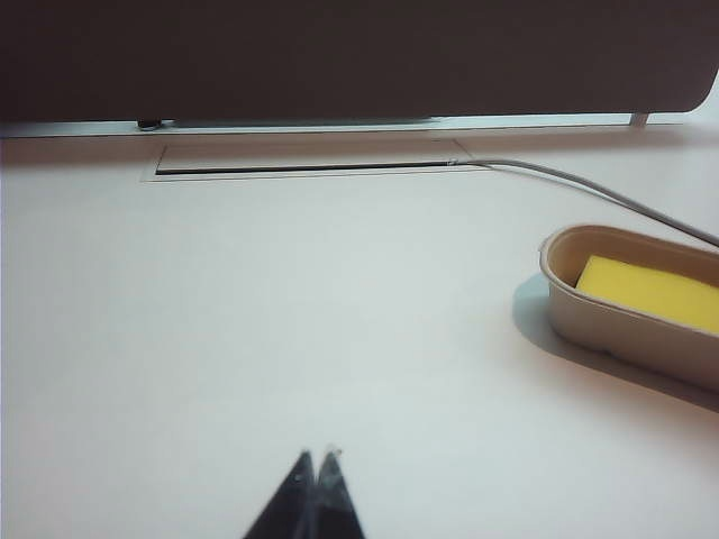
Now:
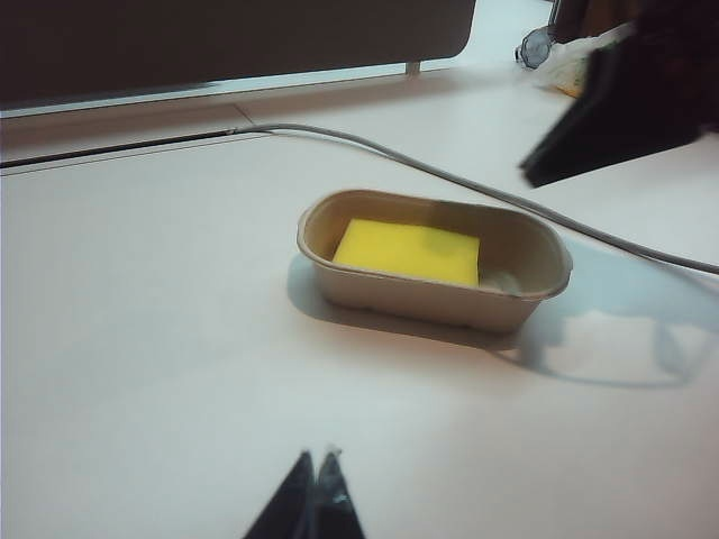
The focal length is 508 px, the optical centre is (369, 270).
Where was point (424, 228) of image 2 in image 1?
[676, 276]
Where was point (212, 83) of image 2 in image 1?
[432, 119]
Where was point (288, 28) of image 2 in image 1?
[519, 71]
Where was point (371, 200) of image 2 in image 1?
[614, 238]
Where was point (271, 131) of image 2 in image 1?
[491, 166]
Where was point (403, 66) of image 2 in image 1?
[628, 117]
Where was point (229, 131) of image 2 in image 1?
[449, 162]
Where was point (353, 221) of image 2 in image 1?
[593, 257]
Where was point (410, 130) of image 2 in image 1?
[640, 179]
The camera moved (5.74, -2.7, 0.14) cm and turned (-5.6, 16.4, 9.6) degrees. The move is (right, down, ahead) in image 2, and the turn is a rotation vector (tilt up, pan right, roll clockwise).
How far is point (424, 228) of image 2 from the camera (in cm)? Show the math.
Same point in image 1: (676, 276)
Lens distortion: small
With the camera's turn undone = (676, 276) rotated by (5.6, -16.4, -9.6) degrees = (498, 194)
Parallax in x = 498 - 424 = 74 px
Pixels from centre = 498 - 369 = 129 px
Depth = (focal length * move right - pixels from centre * move ahead) / parallax = (508 * 5.74 - 129 * 0.14) / 74 = (2915.92 - 18.06) / 74 = 2897.86 / 74 = 39.2 cm
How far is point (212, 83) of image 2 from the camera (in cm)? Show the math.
Same point in image 1: (432, 119)
Lens distortion: small
With the camera's turn undone = (432, 119) rotated by (5.6, -16.4, -9.6) degrees = (254, 64)
Parallax in x = 254 - 212 = 42 px
Pixels from centre = 254 - 369 = -115 px
Depth = (focal length * move right - pixels from centre * move ahead) / parallax = (508 * 5.74 - (-115) * 0.14) / 42 = (2915.92 - (-16.1)) / 42 = 2932.02 / 42 = 69.8 cm
